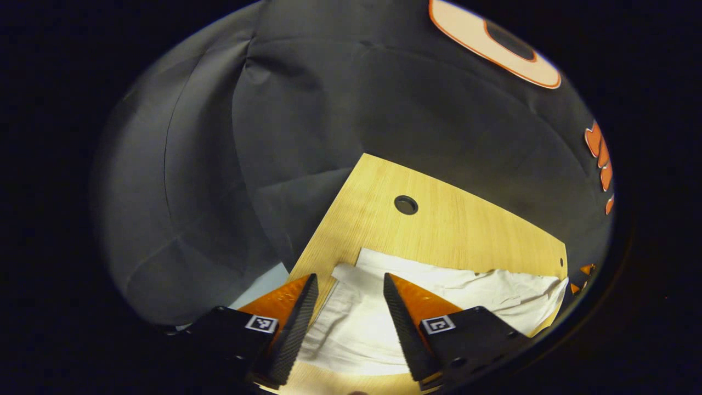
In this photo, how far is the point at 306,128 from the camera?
34.6 centimetres

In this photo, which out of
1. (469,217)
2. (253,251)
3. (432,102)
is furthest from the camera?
(253,251)

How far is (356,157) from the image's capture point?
1.596ft

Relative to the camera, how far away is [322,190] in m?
0.480

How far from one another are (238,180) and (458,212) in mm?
537

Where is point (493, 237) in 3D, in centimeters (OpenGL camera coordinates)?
(37.7, -11.0, -34.0)

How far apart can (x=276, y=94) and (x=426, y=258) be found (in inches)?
17.82

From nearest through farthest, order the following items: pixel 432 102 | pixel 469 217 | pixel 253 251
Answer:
pixel 432 102, pixel 469 217, pixel 253 251

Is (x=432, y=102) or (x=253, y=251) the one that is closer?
(x=432, y=102)

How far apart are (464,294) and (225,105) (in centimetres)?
58.4

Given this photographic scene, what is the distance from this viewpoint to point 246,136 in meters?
0.280

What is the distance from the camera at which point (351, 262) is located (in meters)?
0.263

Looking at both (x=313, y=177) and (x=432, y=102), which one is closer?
(x=432, y=102)

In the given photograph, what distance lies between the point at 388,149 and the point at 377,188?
14.5 cm

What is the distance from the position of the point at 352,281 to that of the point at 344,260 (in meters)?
0.042

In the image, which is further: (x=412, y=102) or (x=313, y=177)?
(x=313, y=177)

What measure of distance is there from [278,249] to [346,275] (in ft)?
1.242

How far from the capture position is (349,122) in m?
0.383

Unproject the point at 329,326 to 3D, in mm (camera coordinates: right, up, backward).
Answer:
(-28, -195, -179)

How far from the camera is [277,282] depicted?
72.0 cm

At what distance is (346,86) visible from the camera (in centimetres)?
29.8

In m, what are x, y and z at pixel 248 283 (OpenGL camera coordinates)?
(-0.447, -0.414, -0.591)

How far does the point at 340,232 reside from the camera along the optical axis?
0.988 feet
